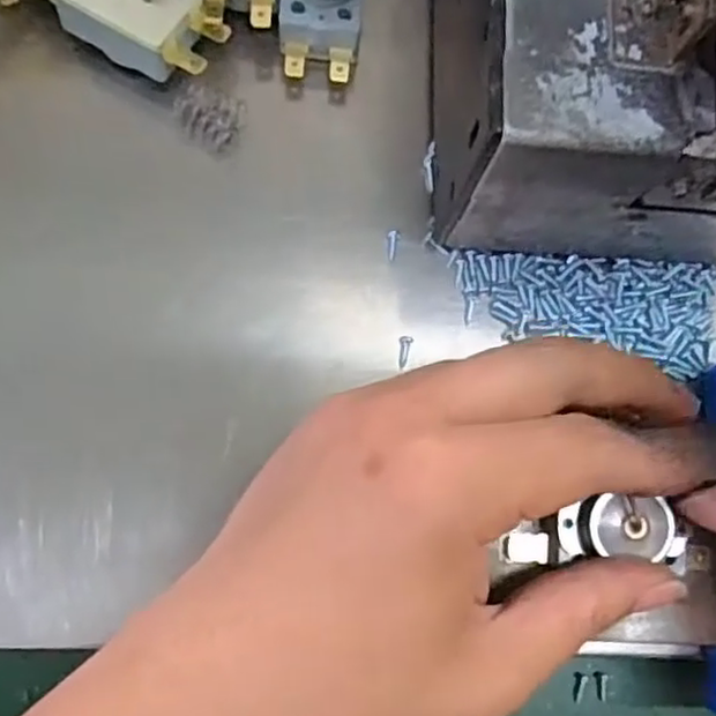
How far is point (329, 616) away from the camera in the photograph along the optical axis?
0.169m

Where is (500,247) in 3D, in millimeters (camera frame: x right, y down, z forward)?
(47, -36, 258)

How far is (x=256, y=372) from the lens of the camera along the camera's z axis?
0.800 ft

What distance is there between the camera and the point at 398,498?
16.4cm

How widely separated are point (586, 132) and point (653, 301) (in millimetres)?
93

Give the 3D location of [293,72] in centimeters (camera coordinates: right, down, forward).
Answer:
(-2.1, -9.3, 26.4)

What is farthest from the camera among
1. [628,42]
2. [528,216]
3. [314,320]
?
[314,320]

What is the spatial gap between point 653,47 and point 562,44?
2.2 centimetres

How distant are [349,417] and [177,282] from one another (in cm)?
8.4

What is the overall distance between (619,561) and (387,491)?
2.88 inches

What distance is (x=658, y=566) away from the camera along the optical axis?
0.199 metres

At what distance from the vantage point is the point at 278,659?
0.169 m

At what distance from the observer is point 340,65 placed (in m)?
0.264

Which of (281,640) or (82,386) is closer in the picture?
(281,640)

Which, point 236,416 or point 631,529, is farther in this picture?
point 236,416

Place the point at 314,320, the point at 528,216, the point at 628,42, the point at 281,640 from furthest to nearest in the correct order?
the point at 314,320 → the point at 528,216 → the point at 628,42 → the point at 281,640

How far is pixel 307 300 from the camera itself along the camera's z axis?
0.827 ft

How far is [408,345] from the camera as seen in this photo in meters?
0.251

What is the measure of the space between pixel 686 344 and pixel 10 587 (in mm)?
223

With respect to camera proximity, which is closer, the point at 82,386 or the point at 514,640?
the point at 514,640

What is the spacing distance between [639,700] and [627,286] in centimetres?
13.9

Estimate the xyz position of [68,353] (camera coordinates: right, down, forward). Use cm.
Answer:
(-8.4, -0.1, 23.3)

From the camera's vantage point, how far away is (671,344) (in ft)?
0.842
